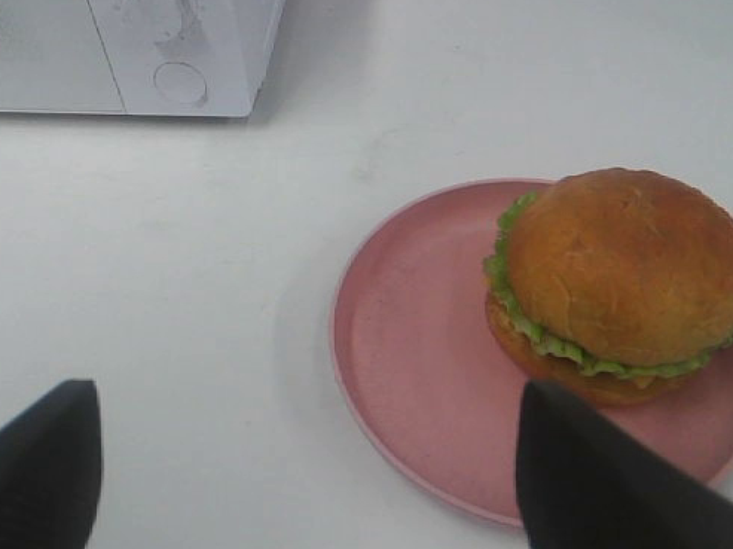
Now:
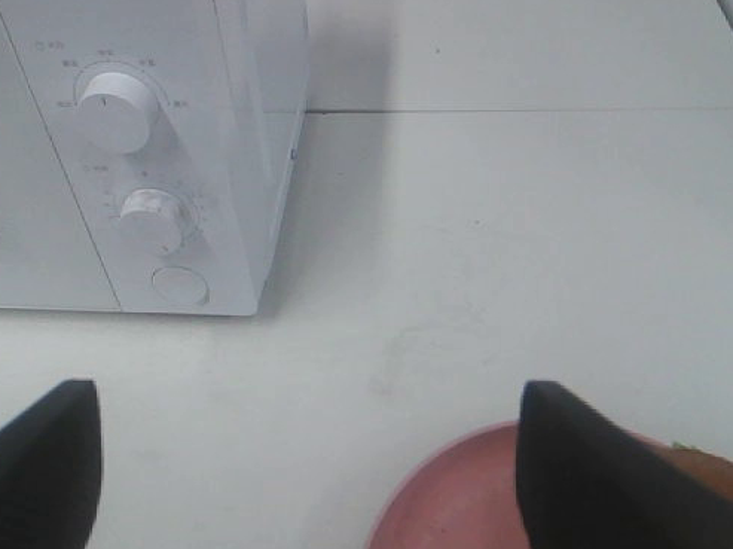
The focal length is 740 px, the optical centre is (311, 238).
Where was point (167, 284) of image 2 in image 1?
[168, 83]
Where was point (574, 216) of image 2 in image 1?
[546, 39]
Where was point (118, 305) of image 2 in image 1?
[123, 108]
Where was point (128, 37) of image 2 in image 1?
out of view
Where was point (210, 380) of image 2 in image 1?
[208, 171]
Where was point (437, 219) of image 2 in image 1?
[419, 44]
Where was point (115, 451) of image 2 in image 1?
[124, 224]
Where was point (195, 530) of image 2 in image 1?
[196, 278]
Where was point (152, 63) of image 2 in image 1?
out of view
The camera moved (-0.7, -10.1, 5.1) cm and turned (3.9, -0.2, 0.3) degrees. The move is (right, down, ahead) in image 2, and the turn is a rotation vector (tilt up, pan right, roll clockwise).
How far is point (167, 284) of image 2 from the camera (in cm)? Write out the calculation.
Match in image 1: (168, 83)
Lens distortion: small
Corrected for the turn = (168, 83) rotated by (-3.9, 0.2, -0.3) degrees = (172, 136)
Disparity in y = 136 − 284 = -148 px
Pixels from centre = 136 − 238 = -102 px
Depth = (focal length × move down − pixels from centre × move ahead) ÷ disparity = (740 × (-10.1) − (-102) × 5.1) ÷ (-148) = (-7474 − (-520.2)) ÷ (-148) = -6953.8 ÷ (-148) = 47.0 cm
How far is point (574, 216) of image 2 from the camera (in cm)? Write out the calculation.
Match in image 1: (546, 39)
Lens distortion: small
Corrected for the turn = (546, 39) rotated by (-3.9, 0.2, -0.3) degrees = (544, 91)
Disparity in y = 91 − 216 = -125 px
Pixels from centre = 91 − 238 = -147 px
Depth = (focal length × move down − pixels from centre × move ahead) ÷ disparity = (740 × (-10.1) − (-147) × 5.1) ÷ (-125) = (-7474 − (-749.7)) ÷ (-125) = -6724.3 ÷ (-125) = 53.8 cm
